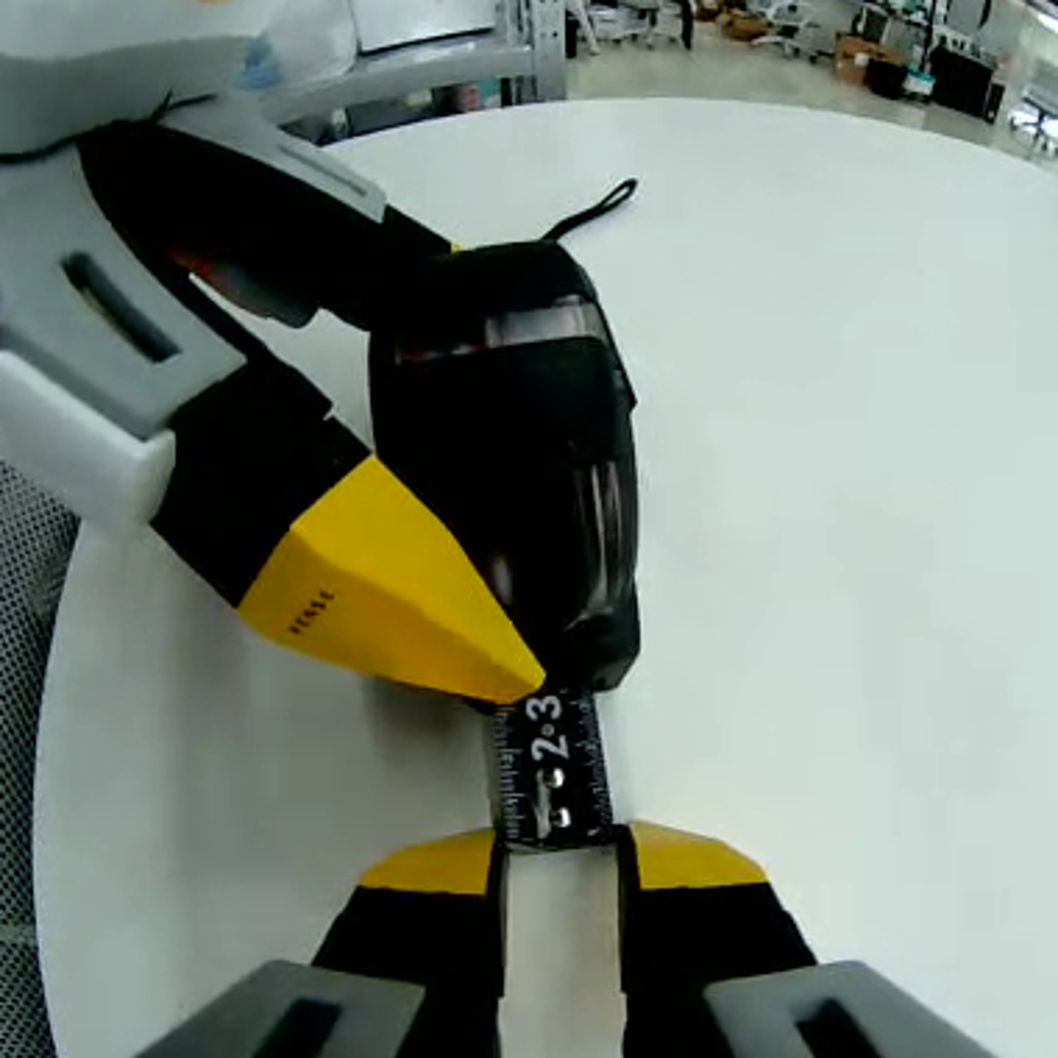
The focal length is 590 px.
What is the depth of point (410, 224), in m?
0.134
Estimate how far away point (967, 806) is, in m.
0.120
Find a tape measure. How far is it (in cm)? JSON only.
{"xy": [552, 803], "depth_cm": 11.5}
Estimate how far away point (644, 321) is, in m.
0.213
